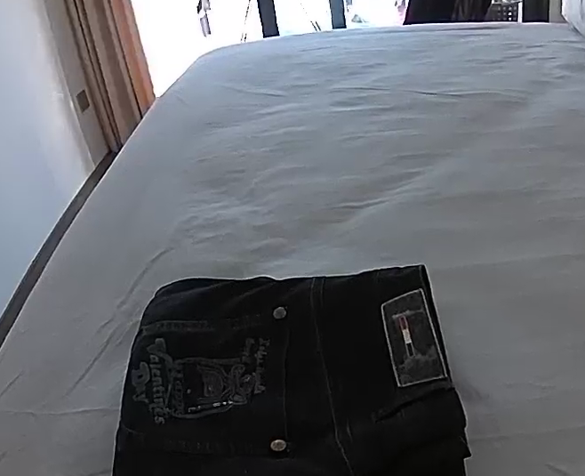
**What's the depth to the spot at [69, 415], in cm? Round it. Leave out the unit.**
43

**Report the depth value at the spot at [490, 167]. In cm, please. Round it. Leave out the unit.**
67

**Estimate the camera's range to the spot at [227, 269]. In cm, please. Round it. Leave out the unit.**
55

